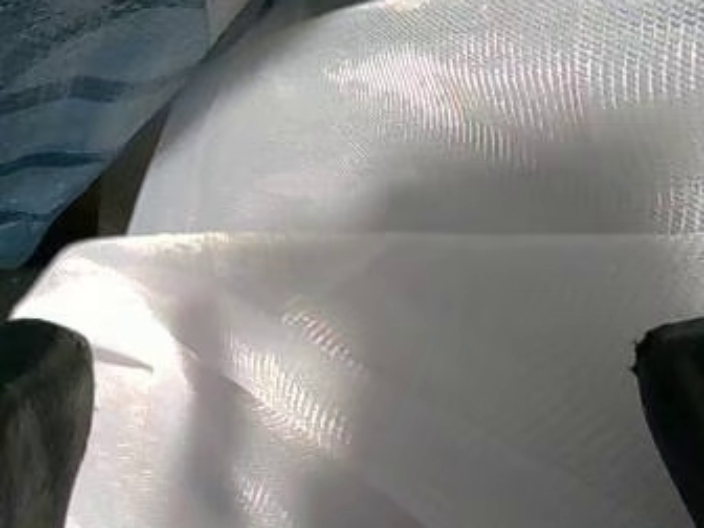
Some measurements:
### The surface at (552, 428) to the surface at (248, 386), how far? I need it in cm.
Best guess: 6.7 centimetres.

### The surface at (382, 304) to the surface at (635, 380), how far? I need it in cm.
Best guess: 5.0 centimetres.

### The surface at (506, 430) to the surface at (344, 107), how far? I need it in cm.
Best guess: 11.0 centimetres.

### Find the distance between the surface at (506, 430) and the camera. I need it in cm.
It's roughly 11.8 centimetres from the lens.

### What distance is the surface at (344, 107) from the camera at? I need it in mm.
About 207 millimetres from the camera.

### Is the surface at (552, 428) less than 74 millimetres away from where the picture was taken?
nope

